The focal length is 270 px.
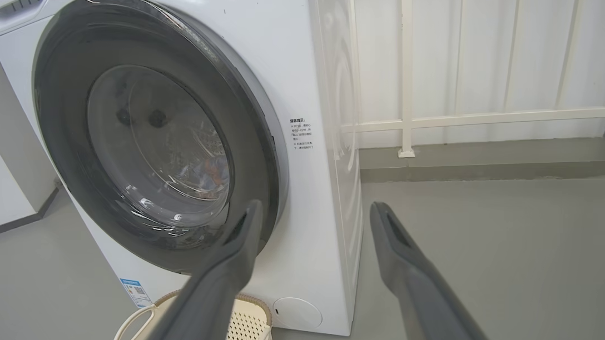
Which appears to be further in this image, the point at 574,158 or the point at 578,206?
the point at 574,158

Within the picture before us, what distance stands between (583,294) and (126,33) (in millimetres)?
961

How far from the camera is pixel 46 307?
800mm

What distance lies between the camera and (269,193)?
0.380 metres

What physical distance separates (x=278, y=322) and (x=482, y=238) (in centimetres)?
60.5

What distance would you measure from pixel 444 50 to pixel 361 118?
386 millimetres

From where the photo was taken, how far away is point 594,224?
724mm

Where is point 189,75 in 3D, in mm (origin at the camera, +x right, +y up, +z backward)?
(-148, 124, -357)

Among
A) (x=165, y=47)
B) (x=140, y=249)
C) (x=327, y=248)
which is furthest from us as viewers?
(x=140, y=249)

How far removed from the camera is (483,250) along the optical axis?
716 millimetres

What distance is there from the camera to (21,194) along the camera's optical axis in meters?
1.301

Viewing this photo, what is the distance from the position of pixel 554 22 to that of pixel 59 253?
1.996 metres

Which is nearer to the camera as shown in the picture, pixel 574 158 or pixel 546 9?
pixel 546 9

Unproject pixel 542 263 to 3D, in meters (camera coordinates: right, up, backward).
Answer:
(0.594, -0.231, -0.645)

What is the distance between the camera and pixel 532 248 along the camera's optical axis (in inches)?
27.27

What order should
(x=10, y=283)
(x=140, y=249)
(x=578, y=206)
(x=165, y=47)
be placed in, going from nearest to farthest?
(x=165, y=47), (x=140, y=249), (x=578, y=206), (x=10, y=283)

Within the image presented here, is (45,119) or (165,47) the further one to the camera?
(45,119)

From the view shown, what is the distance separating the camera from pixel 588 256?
2.071 feet

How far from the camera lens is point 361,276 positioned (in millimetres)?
689

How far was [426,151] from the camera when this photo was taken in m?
1.171

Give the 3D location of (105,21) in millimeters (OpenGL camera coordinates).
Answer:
(-249, 188, -337)

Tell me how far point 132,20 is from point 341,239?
43.2 cm

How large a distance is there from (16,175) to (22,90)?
123.1 centimetres
